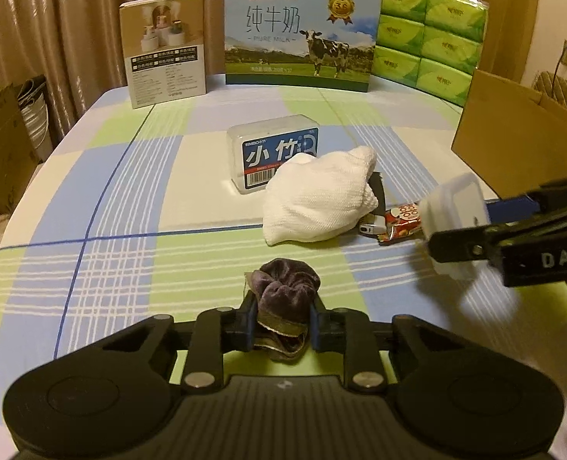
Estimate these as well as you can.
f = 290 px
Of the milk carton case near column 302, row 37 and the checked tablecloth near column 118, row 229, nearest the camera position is the checked tablecloth.
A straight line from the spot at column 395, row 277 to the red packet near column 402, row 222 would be 51 mm long.
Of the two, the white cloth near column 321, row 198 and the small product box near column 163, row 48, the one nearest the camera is the white cloth.
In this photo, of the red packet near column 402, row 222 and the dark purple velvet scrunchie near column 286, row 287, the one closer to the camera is the dark purple velvet scrunchie.
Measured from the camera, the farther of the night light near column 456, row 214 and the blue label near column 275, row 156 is the blue label.
